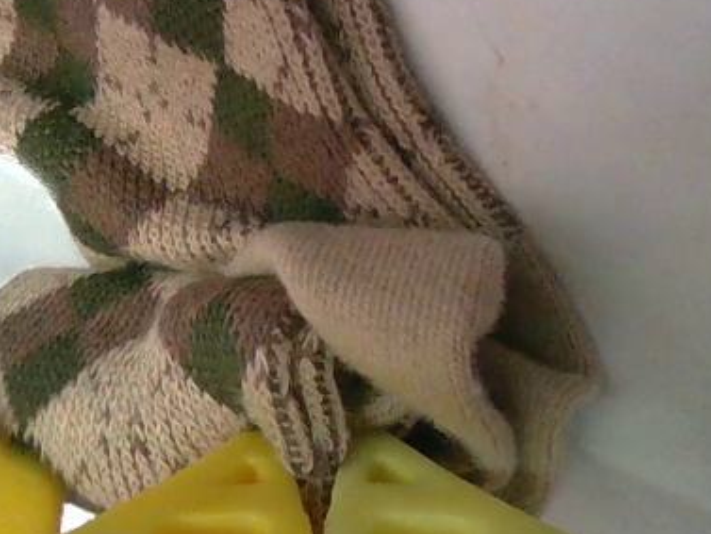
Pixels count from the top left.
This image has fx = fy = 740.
I want to know how far the spot at (557, 65) is from the camera. [cm] Depth: 7.4 centimeters.
I want to know how far the spot at (178, 66) is from the camera. [cm] Depth: 9.7 centimeters.
I want to know how far the spot at (298, 521) is from the camera. [cm] Depth: 7.1 centimeters.
I want to know how far the spot at (438, 304) is from the camera. [cm] Depth: 7.6 centimeters.
I want to know how far the spot at (202, 146) is from the camera. [cm] Depth: 10.0 centimeters.
